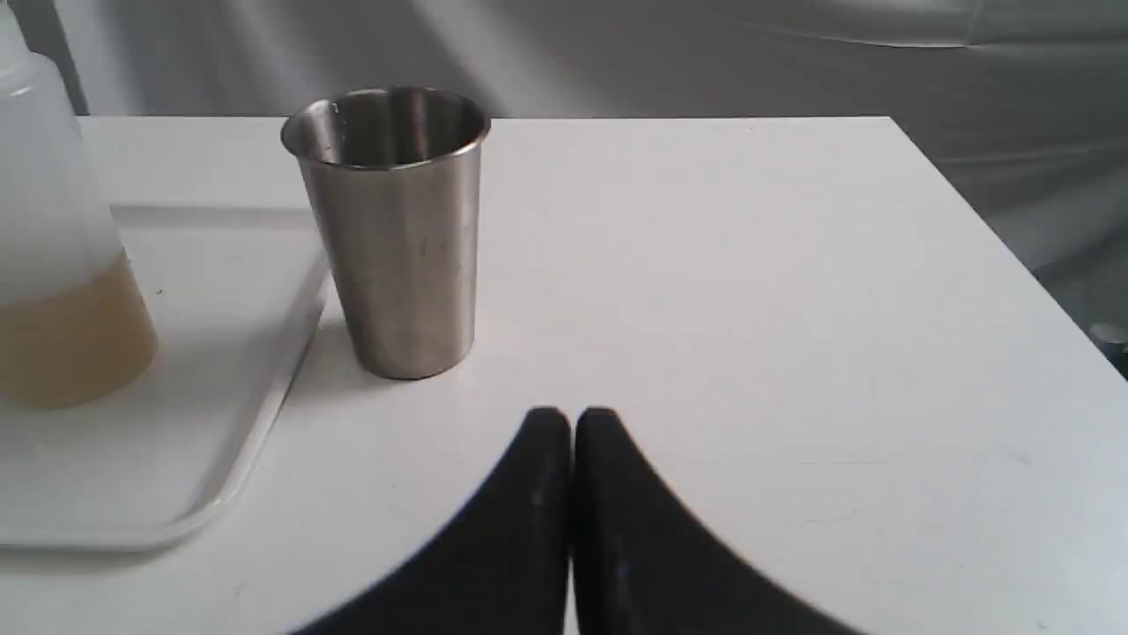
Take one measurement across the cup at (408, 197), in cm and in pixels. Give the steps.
True size ≈ 13.6 cm
Edge pixels: (371, 89), (464, 357)
Size in the image = √((464 - 371)² + (357 - 89)²) = 284 px
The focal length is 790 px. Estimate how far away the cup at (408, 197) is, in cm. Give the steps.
Depth = focal length · true size / size in the image = 790 · 13.6 / 284 = 37.8 cm
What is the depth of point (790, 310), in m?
0.44
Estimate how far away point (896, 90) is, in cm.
93.2
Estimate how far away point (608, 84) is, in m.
0.91
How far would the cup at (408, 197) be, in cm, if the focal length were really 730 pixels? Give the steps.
Depth = focal length · true size / size in the image = 730 · 13.6 / 284 = 35.0 cm
